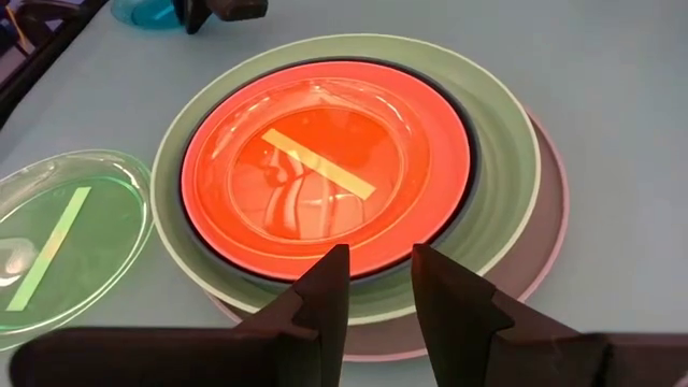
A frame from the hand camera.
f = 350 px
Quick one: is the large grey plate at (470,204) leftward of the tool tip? No.
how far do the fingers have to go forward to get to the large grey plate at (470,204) Around 88 millimeters forward.
